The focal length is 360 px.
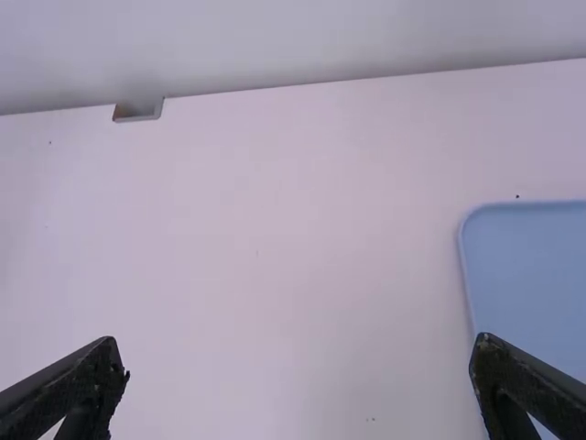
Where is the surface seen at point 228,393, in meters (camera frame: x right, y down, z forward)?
(-0.055, 0.141, 0.299)

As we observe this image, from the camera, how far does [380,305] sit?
12.23 inches

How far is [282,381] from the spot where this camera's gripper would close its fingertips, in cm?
22.4

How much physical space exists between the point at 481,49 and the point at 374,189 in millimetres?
217

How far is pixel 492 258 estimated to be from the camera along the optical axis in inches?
12.29

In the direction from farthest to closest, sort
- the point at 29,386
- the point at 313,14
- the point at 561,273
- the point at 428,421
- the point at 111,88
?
the point at 111,88 → the point at 313,14 → the point at 561,273 → the point at 428,421 → the point at 29,386

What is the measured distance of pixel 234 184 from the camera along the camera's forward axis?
1.254 ft

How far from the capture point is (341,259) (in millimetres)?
332

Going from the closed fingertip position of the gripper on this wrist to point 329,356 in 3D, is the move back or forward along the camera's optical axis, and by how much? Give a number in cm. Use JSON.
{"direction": "forward", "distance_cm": 20.5}

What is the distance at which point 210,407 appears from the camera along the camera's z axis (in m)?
0.296

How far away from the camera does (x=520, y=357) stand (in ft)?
0.249

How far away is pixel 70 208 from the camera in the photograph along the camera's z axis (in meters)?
0.400

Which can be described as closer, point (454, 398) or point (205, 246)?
point (454, 398)

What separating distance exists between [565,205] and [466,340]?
0.156 m

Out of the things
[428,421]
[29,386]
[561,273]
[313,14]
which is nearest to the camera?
[29,386]

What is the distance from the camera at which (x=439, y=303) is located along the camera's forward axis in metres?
0.304

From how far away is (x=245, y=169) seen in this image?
1.274 ft

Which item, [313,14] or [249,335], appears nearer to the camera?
[249,335]

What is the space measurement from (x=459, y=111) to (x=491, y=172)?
8.0 centimetres

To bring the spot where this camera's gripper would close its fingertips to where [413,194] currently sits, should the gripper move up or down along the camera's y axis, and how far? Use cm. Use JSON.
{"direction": "up", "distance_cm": 6.3}

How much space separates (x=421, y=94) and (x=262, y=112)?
0.592ft

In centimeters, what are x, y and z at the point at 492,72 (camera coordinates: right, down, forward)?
(22.1, -16.9, 39.7)

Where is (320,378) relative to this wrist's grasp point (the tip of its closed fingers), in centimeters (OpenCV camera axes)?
(2.1, 9.1, 19.9)

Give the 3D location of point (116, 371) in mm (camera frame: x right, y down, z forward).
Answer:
(-47, 39, 94)

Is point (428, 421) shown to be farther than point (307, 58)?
No

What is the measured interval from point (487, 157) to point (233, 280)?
27.7 cm

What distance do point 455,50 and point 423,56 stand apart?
35 millimetres
